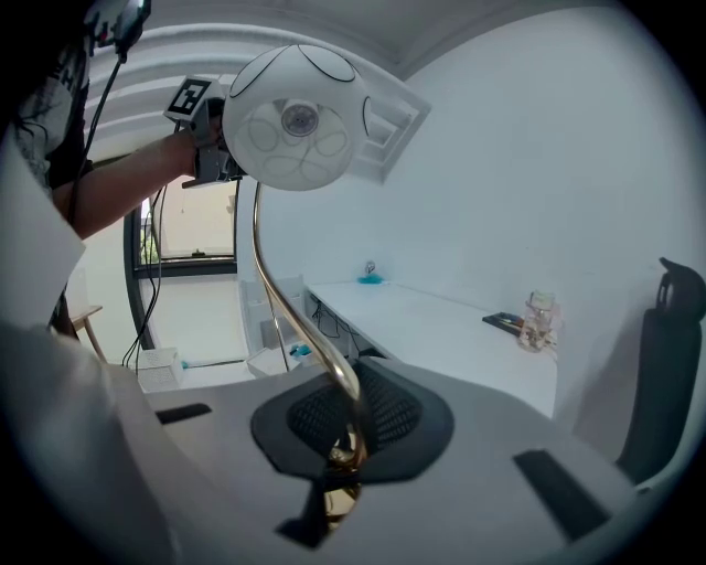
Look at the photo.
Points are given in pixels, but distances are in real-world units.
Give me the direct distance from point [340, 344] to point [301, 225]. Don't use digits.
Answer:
Thirty-four inches.
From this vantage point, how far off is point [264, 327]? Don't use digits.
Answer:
Thirty-seven inches.
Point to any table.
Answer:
[441, 331]
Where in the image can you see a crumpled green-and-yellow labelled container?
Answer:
Not in view.
